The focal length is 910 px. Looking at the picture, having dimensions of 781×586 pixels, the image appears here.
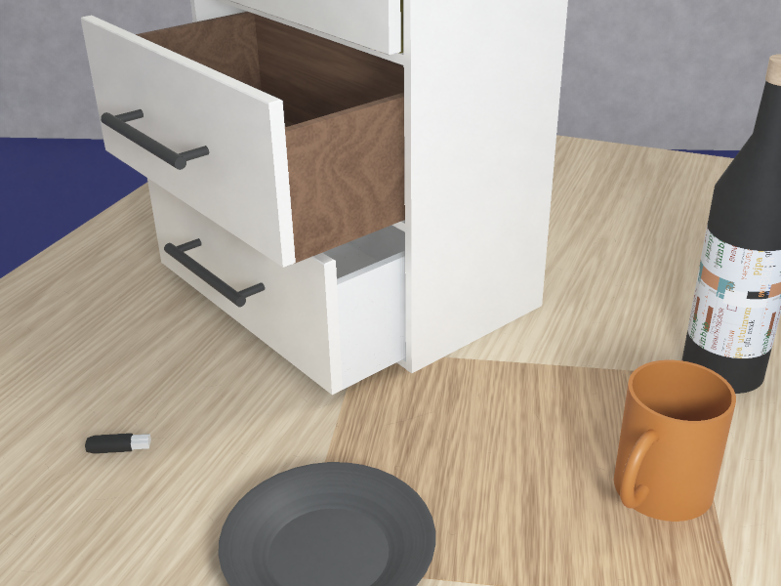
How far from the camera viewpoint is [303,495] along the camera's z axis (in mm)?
716

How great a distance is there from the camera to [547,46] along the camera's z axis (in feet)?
2.657

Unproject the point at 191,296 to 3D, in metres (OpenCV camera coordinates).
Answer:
(-0.219, 0.004, 0.999)

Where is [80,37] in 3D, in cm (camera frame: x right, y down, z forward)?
(-110.7, -91.2, 323.7)

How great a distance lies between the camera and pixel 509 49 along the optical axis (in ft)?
2.556

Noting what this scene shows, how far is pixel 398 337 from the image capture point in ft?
2.818

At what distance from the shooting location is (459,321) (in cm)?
88.6

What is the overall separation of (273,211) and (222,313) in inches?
11.42

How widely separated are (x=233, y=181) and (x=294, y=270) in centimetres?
10.1

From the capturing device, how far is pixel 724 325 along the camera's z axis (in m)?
0.806

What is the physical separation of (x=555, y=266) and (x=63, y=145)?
2789 mm

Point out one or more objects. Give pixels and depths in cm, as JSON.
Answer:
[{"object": "plug", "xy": [116, 442], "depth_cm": 77.4}, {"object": "mug", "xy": [671, 442], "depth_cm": 66.4}]

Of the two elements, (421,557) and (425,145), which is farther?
(425,145)

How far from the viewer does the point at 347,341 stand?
0.814m

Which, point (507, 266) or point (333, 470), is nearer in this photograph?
point (333, 470)

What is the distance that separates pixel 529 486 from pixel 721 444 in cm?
15.4

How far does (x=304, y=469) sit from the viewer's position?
0.728 meters

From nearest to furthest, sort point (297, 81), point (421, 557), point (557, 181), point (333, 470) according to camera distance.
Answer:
1. point (421, 557)
2. point (333, 470)
3. point (297, 81)
4. point (557, 181)
